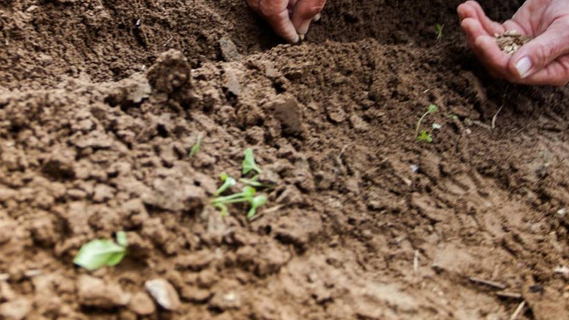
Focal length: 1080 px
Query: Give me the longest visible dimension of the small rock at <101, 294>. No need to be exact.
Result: 40 mm
